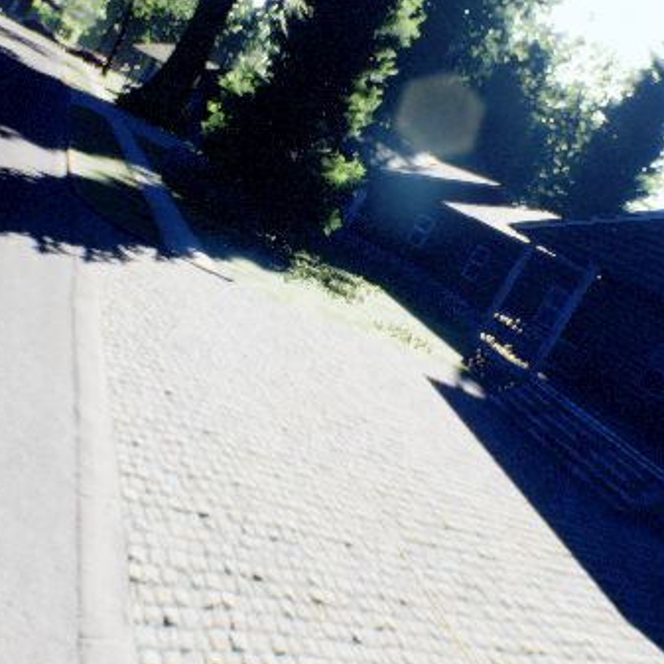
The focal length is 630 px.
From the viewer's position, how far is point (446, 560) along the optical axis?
25.5ft

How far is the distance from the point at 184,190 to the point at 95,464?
17.9 metres

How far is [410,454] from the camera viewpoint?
407 inches

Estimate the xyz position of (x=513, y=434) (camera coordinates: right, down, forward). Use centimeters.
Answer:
(419, 225, 1502)

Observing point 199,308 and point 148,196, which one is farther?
point 148,196

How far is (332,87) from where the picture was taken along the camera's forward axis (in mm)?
19105

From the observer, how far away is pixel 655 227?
15.7m

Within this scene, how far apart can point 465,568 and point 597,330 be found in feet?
54.1

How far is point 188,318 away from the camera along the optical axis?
10.4 m

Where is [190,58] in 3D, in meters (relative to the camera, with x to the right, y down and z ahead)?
(-10.41, -20.19, 43.85)

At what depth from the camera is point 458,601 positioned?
7096mm

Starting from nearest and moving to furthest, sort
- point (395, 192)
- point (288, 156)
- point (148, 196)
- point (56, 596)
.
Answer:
1. point (56, 596)
2. point (148, 196)
3. point (288, 156)
4. point (395, 192)

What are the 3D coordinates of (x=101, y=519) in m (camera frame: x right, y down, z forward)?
(-1.82, 1.43, 5.26)

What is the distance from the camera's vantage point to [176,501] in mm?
5969

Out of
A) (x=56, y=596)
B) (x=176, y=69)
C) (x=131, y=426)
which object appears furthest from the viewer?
(x=176, y=69)

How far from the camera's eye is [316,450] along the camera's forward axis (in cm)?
857

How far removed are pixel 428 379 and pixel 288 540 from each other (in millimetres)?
9803

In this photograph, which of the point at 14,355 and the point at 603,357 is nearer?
the point at 14,355

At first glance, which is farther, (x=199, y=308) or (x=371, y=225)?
(x=371, y=225)

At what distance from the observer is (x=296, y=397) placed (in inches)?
392

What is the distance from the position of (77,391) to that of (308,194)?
14.7m

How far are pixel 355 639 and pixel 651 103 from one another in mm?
50924

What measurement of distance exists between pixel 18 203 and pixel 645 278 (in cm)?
1420
